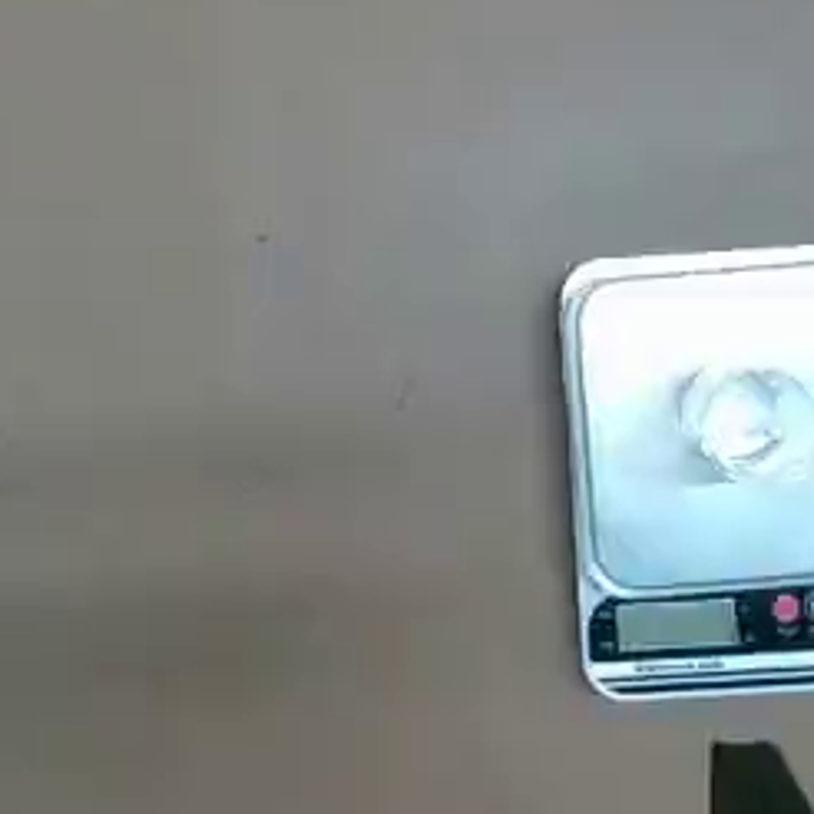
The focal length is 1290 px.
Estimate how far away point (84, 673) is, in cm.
61.1
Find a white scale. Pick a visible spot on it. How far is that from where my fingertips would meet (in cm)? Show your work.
Where the fingertips would meet: at (344, 752), depth ≈ 15.6 cm
White scale: at (736, 537), depth ≈ 57.7 cm
Forward = object depth - fingertip depth = 57.7 - 15.6 = 42.1 cm
Right of the fingertips ≈ 15.3 cm
Down from the fingertips ≈ 5.1 cm
Total distance = √(forward² + right² + down²) = √(42.1² + 15.3² + 5.1²) = 45.1 cm
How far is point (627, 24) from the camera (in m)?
0.601
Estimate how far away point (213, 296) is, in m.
0.608
